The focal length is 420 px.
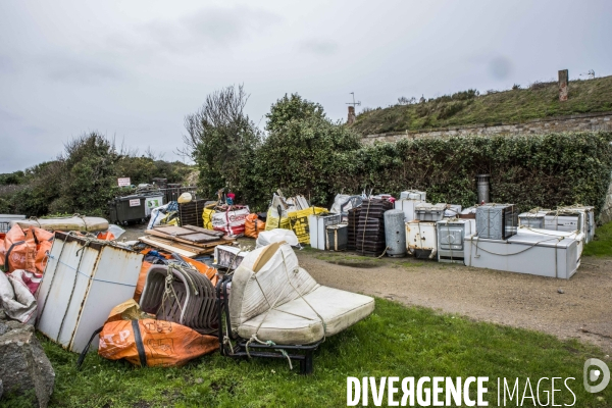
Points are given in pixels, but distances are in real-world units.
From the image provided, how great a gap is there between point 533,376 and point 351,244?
22.2ft

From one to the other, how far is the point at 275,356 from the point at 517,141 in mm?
9504

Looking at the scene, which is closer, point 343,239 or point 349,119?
point 343,239

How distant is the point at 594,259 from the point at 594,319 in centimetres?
394

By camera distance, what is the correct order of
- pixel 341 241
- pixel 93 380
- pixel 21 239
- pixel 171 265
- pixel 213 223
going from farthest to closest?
pixel 213 223, pixel 341 241, pixel 21 239, pixel 171 265, pixel 93 380

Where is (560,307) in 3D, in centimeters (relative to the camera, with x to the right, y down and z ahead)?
(343, 139, 566)

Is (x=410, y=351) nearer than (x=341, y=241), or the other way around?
(x=410, y=351)

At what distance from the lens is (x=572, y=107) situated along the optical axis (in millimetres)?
22203

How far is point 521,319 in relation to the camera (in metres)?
5.24

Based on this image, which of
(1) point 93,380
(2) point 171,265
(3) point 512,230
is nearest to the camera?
(1) point 93,380

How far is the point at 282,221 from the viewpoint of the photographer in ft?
37.8

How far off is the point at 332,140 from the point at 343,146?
1.52 feet

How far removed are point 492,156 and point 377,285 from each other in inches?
238

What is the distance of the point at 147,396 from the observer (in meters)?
3.41

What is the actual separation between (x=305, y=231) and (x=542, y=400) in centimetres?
824

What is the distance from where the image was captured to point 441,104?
2844cm

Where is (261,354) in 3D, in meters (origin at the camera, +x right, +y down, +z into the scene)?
(-0.40, 1.35, 3.78)

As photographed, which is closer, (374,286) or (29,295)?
(29,295)

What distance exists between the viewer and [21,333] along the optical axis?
3395 mm

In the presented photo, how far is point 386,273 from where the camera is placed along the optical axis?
789 cm

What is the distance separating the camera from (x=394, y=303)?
5.92 meters

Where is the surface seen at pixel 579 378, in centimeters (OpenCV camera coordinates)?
(236, 151, 362)

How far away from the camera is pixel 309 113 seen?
17.9 metres
